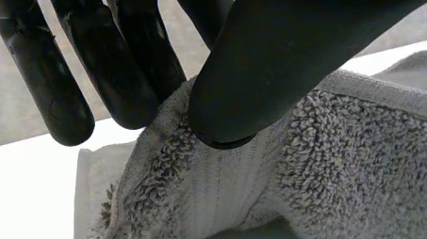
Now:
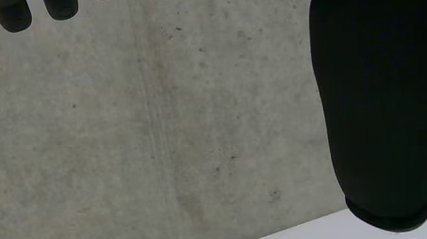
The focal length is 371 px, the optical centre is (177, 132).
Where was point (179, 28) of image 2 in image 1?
out of view
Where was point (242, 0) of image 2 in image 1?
out of view
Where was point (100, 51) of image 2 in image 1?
out of view
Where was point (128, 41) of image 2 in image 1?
out of view
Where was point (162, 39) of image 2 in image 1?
out of view
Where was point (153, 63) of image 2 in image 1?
out of view
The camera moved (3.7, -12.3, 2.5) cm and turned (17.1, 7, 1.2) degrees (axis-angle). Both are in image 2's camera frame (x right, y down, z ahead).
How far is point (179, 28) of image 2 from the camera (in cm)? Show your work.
In image 1: out of view, so can't triangulate
Depth by eye ≈ 68.2 cm
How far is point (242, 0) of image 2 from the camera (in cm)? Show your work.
In image 1: out of view, so can't triangulate
Depth by eye ≈ 72.5 cm
